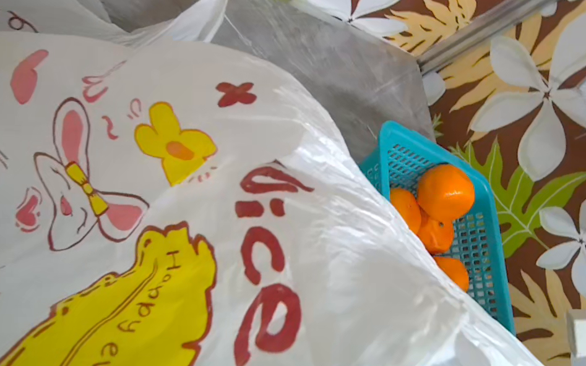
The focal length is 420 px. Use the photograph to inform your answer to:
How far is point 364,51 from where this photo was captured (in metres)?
0.68

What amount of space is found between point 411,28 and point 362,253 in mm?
700

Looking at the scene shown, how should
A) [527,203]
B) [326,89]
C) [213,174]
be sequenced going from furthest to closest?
[527,203], [326,89], [213,174]

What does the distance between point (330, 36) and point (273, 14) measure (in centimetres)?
10.6

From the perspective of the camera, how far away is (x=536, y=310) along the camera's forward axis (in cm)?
65.2

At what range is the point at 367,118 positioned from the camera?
0.64m

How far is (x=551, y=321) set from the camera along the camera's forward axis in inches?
24.86

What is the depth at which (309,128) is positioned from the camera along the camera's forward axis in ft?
0.55

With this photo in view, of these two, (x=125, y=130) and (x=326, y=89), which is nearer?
(x=125, y=130)

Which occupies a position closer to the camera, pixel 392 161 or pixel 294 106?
pixel 294 106

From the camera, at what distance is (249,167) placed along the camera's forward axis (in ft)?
0.53

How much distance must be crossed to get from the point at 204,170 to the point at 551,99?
69.2cm

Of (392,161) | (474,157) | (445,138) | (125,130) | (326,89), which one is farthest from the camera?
(445,138)

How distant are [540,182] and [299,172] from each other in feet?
2.15

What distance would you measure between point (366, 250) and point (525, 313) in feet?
2.21

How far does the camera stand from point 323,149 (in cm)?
16.5

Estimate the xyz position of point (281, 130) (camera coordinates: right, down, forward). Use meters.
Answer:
(-0.004, -0.019, 0.167)

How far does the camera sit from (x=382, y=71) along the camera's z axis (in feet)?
2.28

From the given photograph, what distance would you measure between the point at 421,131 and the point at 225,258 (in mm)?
631

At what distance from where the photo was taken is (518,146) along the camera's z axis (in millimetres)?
697

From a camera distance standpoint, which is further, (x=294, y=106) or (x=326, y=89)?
(x=326, y=89)

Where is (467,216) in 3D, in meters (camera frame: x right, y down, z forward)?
(0.268, 0.047, 0.613)

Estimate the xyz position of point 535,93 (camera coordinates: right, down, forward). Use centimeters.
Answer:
(41.7, -14.5, 68.4)
